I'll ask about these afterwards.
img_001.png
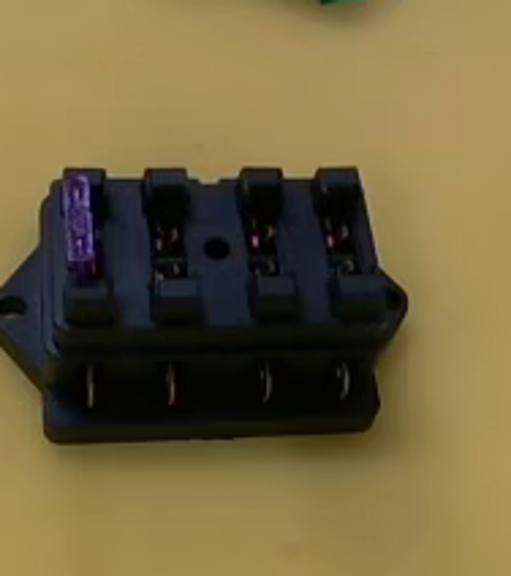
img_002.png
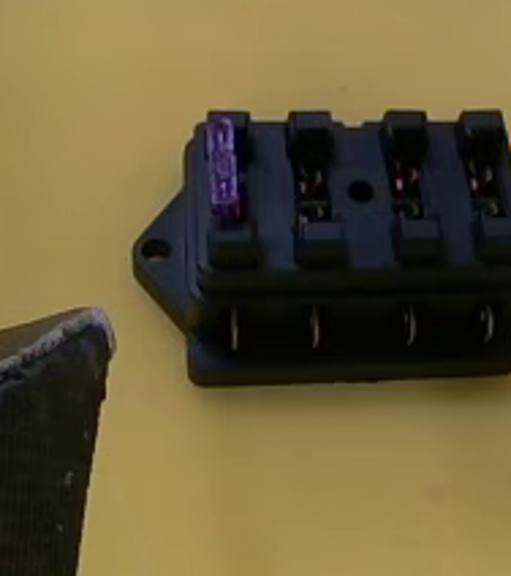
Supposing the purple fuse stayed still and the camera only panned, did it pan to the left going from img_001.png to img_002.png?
yes
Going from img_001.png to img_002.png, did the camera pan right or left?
left
